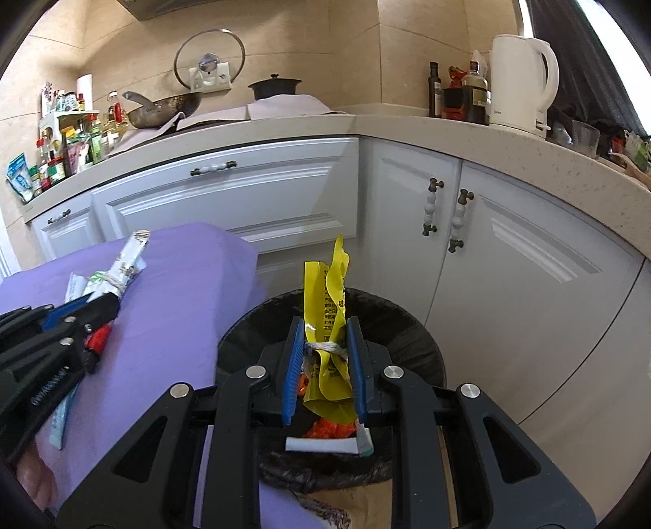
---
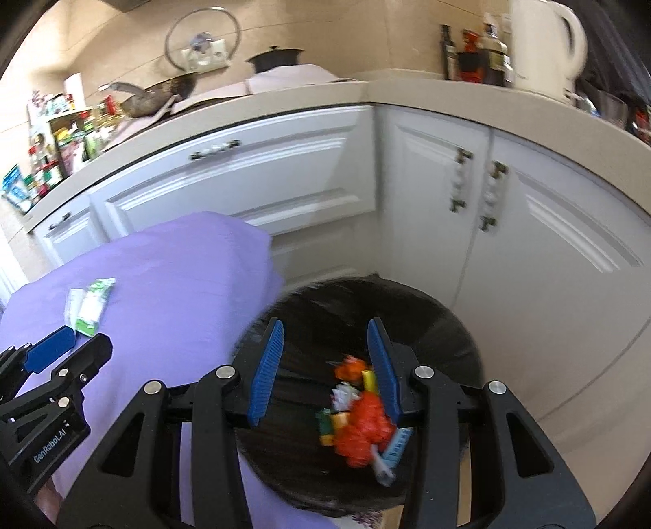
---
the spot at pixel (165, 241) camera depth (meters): 0.319
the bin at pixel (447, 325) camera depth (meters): 0.260
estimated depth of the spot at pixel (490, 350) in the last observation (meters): 0.410
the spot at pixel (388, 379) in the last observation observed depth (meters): 0.079
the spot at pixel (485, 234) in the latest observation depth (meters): 0.374
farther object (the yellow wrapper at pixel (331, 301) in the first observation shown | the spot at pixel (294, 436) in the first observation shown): spot at pixel (294, 436) in the first observation shown
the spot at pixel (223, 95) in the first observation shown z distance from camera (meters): 0.902
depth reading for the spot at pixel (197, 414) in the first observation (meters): 0.061
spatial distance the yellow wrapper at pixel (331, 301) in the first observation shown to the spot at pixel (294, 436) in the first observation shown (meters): 0.248
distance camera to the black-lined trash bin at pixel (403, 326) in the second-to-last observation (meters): 0.316
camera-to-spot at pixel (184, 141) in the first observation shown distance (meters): 0.513
